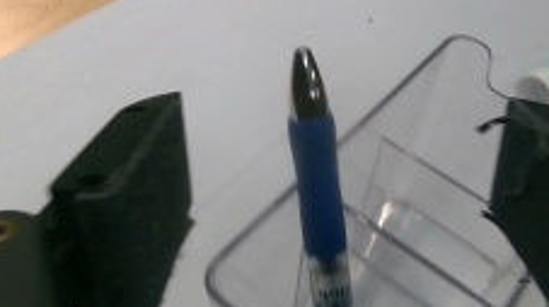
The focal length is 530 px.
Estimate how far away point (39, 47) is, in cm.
31.2
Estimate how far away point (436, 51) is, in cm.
18.0
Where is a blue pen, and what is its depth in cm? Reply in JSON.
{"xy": [313, 126], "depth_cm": 12.5}
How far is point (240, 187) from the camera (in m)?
0.262
